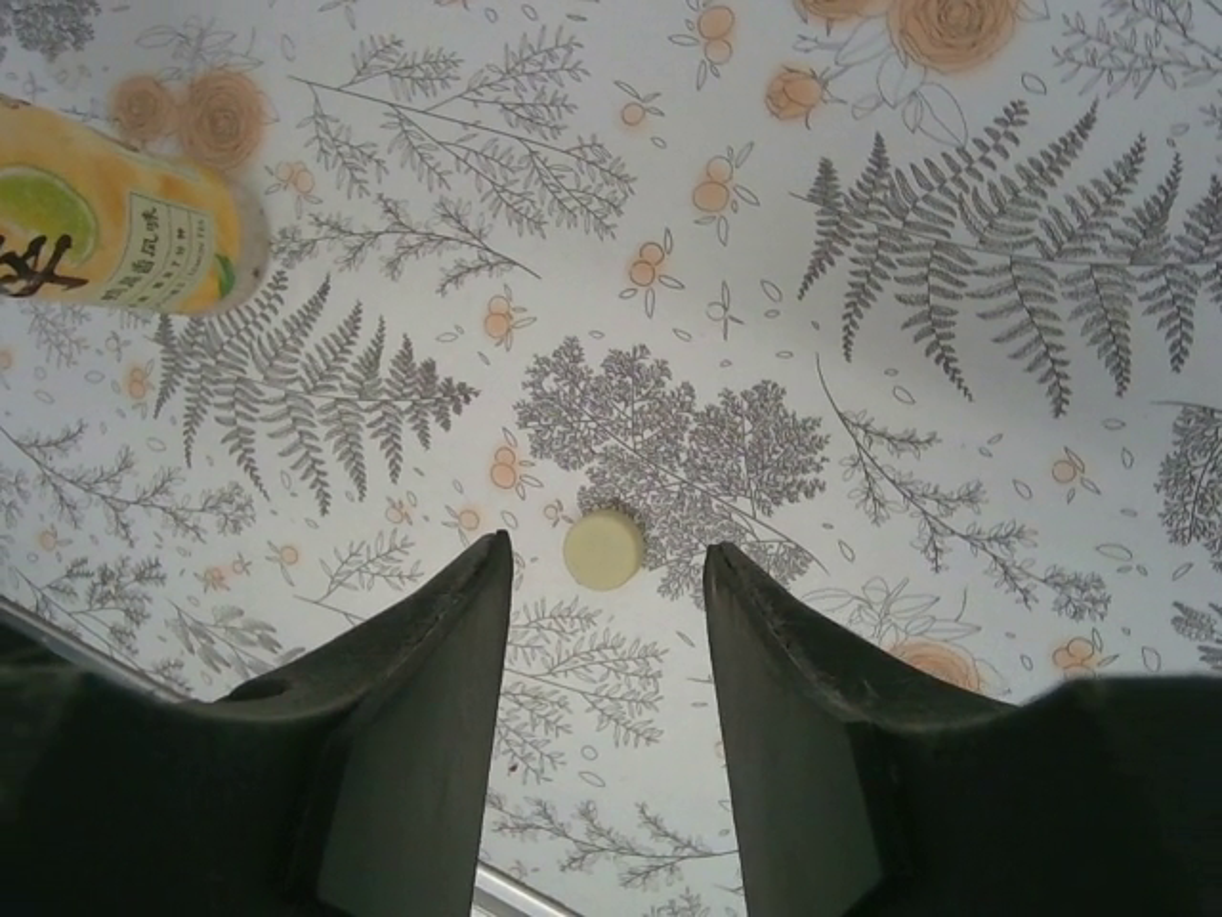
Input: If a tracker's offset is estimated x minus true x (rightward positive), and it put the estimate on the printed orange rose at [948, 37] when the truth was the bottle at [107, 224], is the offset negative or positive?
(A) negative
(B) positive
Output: B
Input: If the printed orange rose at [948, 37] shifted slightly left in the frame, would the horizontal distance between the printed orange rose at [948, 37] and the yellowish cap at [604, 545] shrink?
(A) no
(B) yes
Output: B
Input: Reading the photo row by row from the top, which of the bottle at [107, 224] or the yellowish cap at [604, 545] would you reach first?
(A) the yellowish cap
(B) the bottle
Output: B
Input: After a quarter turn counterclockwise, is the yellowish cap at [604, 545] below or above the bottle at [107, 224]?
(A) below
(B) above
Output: B
